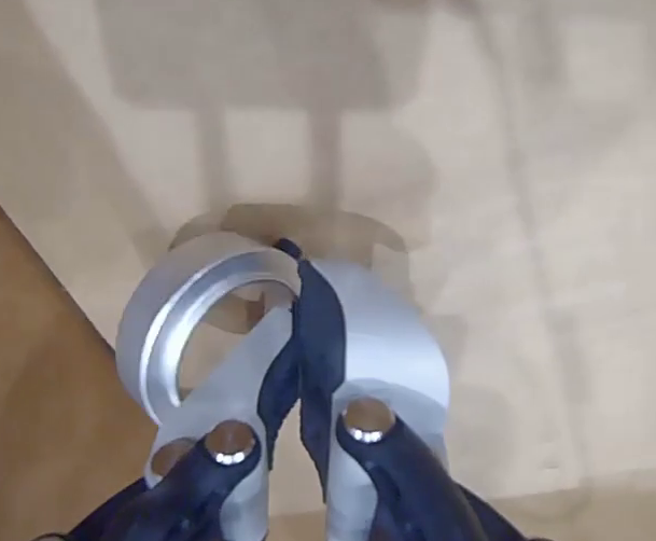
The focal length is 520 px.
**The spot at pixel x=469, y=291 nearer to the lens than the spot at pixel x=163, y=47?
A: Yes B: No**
B

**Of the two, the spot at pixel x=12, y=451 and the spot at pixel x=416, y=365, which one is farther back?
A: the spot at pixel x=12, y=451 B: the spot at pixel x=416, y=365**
A

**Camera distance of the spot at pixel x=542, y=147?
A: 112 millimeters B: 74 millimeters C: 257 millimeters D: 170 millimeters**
A

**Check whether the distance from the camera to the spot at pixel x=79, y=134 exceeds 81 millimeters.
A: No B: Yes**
B

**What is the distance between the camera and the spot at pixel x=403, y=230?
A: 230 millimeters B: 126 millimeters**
B

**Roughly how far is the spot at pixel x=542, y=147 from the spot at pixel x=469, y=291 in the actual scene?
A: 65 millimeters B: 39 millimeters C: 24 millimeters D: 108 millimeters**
B

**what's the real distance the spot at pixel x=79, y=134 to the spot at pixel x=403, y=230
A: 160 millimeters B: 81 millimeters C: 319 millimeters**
B

